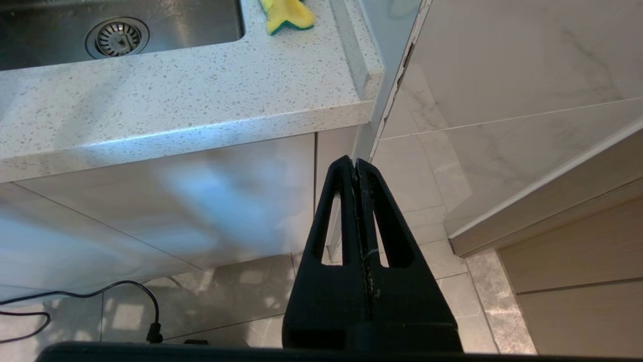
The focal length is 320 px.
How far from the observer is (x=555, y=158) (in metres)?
0.469

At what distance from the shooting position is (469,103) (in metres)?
0.302

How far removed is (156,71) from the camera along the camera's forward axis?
12.27 inches

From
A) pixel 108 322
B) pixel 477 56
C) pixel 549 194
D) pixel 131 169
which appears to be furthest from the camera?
pixel 108 322

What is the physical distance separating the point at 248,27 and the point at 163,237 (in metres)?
0.398

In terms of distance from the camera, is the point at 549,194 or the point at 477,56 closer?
the point at 477,56

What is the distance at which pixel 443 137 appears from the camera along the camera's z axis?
358mm

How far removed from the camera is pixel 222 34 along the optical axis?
1.231 ft

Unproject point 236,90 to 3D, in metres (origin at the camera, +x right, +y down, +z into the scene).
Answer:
(-0.081, -0.086, 0.300)

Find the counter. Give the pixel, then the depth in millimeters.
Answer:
(176, 101), 294 millimeters

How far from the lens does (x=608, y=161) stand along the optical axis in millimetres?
443

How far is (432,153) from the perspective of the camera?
39.2 centimetres

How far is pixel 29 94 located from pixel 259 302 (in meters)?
0.681

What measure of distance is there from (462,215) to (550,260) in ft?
0.698

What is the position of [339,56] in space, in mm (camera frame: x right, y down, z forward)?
(16, -128, 327)

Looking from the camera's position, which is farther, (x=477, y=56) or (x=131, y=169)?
(x=131, y=169)

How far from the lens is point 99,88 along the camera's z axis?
299mm

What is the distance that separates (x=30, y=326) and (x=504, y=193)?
3.787 feet
